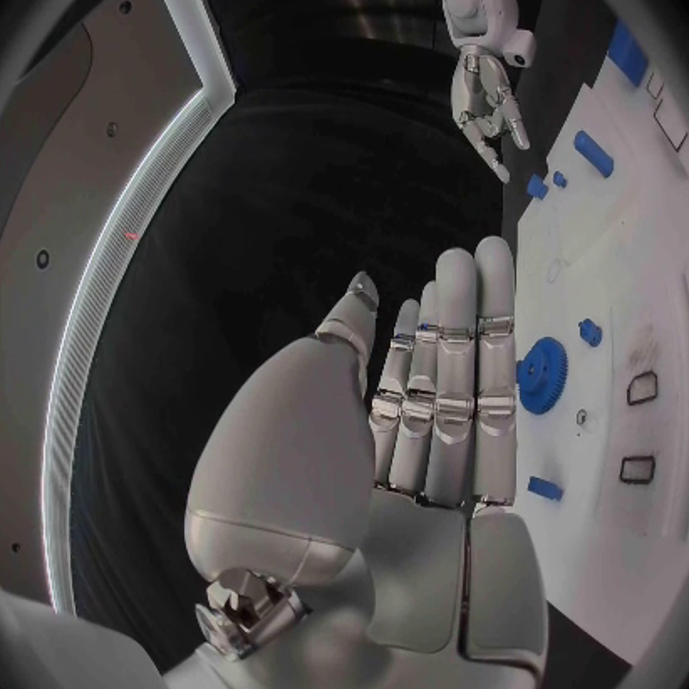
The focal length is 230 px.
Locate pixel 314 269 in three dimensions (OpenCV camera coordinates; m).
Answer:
(-0.089, -0.180, 0.667)

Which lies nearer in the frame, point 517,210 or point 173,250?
point 517,210

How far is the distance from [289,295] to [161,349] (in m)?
0.490

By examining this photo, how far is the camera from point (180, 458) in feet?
1.780

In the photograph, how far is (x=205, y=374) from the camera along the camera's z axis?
61.0cm

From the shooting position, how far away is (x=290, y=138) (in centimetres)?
86.9

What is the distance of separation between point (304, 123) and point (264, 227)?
54.9cm

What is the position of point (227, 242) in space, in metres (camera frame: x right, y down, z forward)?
(-0.421, -0.298, 0.737)

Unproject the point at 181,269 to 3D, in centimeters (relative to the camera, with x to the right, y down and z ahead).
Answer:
(-62.2, -23.8, 73.6)

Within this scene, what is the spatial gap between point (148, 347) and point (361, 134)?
107.6 centimetres

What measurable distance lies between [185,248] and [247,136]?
22.89 inches

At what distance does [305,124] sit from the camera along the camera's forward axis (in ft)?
2.918

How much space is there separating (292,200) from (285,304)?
0.338m

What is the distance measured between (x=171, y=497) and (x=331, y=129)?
1.261 meters

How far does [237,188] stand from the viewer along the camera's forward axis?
0.815 m

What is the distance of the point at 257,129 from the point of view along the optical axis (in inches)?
36.87

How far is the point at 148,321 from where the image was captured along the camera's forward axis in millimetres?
693

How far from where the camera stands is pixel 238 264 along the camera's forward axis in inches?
27.63

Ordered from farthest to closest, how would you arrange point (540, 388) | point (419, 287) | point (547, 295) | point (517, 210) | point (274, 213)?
1. point (274, 213)
2. point (419, 287)
3. point (517, 210)
4. point (547, 295)
5. point (540, 388)

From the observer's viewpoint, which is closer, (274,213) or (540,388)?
(540,388)

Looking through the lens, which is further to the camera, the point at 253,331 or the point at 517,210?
the point at 253,331

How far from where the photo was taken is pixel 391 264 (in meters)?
0.648

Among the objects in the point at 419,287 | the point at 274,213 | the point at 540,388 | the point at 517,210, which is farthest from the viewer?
the point at 274,213
